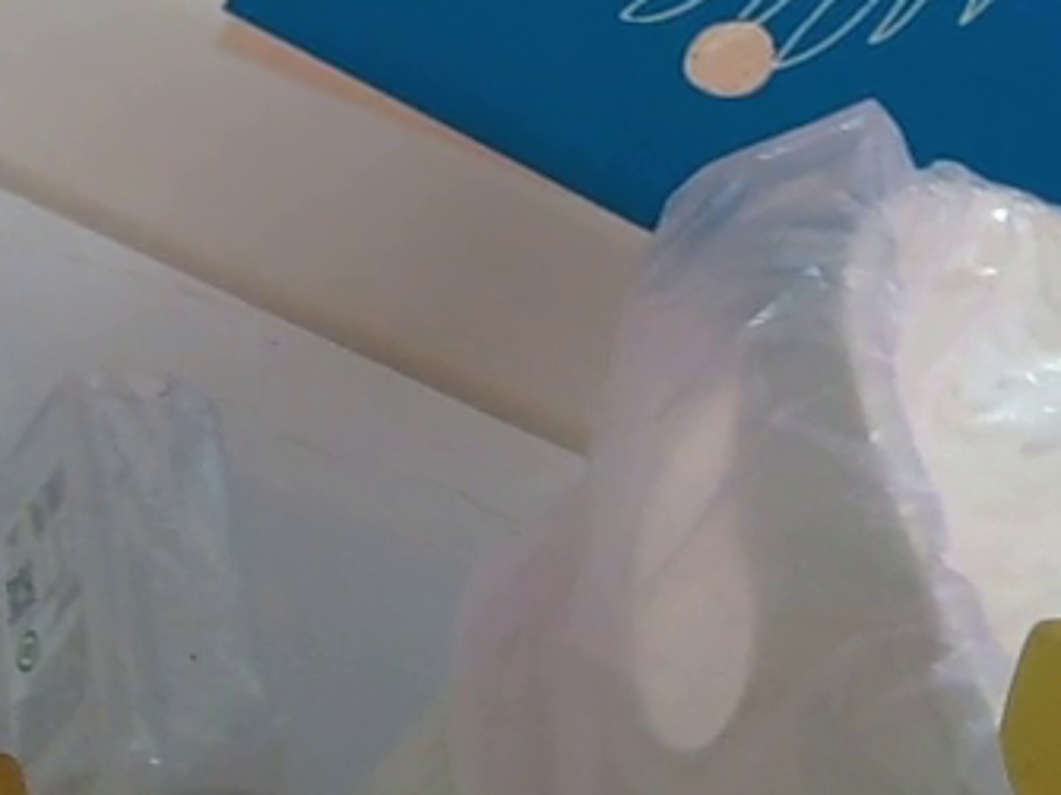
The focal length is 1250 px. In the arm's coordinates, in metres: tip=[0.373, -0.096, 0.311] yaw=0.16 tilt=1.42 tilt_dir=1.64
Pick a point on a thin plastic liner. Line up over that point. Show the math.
Thin plastic liner: at (1005, 448)
Where the gripper would land: below the picture
Gap right in the picture ≈ 0.214 m
Gap up in the picture ≈ 0.168 m
Picture right, in the arm's axes = (cos(yaw), sin(yaw)) = (cos(0.16), sin(0.16)) = (0.987, 0.159)
Picture up, in the arm's axes = (-sin(yaw), cos(yaw)) = (-0.159, 0.987)
Move = gap right × picture right + gap up × picture up = 0.214 × (0.987, 0.159) + 0.168 × (-0.159, 0.987) = (0.185, 0.200) m
Goal = tip + move = (0.373, -0.096) + (0.185, 0.200) = (0.558, 0.104) m
Distance to move = √(0.185² + 0.200²) = 0.272 m
Lined up to begin with (within 0.02 m)? 0.272 ≥ 0.02, so no
